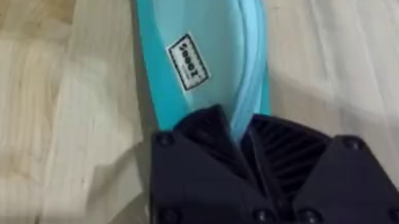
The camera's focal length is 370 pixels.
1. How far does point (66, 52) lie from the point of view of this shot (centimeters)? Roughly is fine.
About 25 centimeters
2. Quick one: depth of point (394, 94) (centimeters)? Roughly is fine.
About 38 centimeters
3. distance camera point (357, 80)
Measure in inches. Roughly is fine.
About 14 inches
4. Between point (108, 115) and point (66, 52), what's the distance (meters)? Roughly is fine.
About 0.06 meters
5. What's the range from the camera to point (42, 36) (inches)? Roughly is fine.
About 10 inches
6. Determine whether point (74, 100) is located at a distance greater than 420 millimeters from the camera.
No
